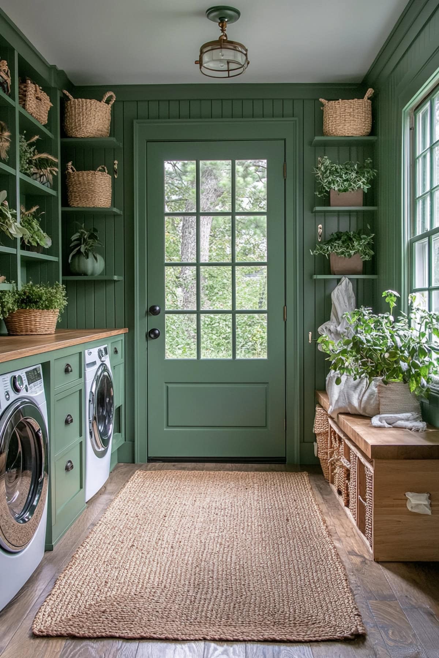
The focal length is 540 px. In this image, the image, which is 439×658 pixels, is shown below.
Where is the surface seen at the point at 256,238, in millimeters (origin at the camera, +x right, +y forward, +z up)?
(259, 3818, 637)

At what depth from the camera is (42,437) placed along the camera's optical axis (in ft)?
7.18

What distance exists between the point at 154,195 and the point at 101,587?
2617mm

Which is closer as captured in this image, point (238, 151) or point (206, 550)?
point (206, 550)

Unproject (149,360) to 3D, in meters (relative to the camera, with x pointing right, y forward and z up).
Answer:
(-0.50, 3.87, -0.22)

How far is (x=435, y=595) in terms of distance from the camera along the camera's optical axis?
204 centimetres

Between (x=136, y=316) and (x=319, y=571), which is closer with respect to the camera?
(x=319, y=571)

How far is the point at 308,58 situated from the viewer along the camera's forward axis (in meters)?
3.41

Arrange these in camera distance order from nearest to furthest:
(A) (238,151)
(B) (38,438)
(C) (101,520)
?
(B) (38,438), (C) (101,520), (A) (238,151)

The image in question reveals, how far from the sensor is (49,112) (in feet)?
11.8

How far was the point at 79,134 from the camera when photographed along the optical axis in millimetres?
3672

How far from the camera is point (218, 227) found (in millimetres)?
3826

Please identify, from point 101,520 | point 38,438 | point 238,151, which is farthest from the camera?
point 238,151

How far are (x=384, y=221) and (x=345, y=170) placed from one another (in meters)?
0.44

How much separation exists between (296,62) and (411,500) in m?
2.71

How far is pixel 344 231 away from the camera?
3787 millimetres

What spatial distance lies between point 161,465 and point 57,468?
1.41m

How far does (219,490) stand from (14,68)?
265 cm

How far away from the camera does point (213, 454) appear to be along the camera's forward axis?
12.6ft

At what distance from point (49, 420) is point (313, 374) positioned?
6.61ft

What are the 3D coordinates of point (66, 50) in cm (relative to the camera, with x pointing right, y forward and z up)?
(-93, 330, 169)

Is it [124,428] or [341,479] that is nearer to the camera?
[341,479]

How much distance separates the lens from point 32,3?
2.75 meters
